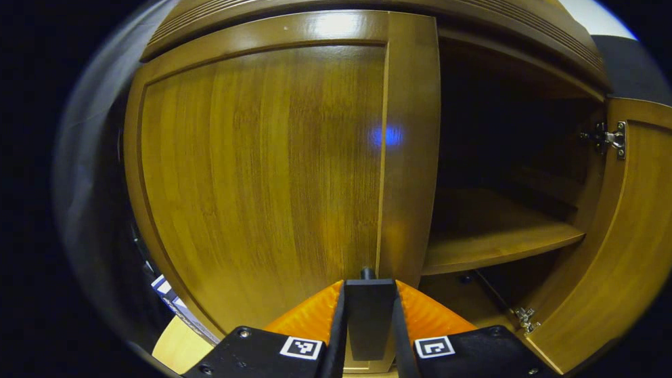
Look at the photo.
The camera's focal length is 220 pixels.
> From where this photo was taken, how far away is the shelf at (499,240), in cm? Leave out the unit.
17.1
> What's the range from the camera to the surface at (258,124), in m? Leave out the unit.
0.124
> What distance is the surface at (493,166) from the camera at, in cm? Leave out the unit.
35.3
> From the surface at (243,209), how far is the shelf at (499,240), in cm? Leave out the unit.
23.9
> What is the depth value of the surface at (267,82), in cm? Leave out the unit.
11.4
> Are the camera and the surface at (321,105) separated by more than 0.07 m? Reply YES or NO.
YES
